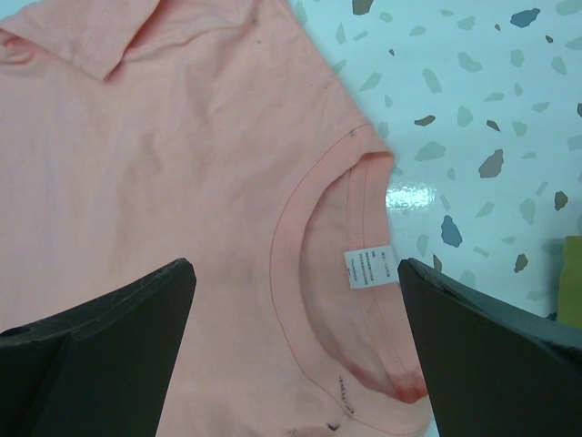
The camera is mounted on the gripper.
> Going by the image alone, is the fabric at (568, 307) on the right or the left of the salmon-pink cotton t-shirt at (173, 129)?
Right.
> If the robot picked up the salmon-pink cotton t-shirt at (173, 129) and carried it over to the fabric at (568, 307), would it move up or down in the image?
Down.
